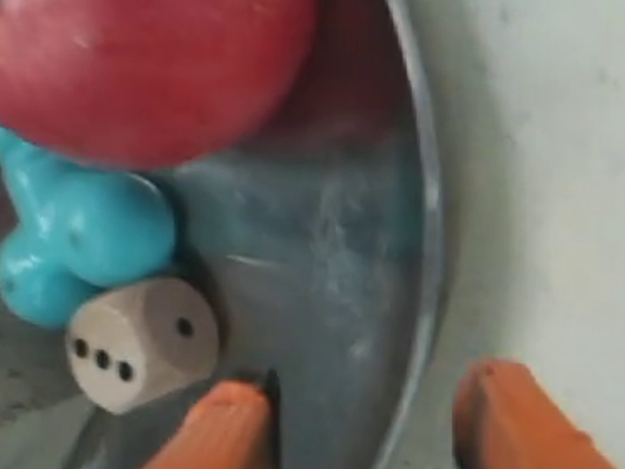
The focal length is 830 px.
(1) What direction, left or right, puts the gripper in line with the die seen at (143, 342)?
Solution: left
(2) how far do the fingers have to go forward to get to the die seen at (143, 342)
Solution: 3.0 inches
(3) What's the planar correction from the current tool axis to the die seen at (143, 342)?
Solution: 2.2 inches to the left, 1.1 inches down
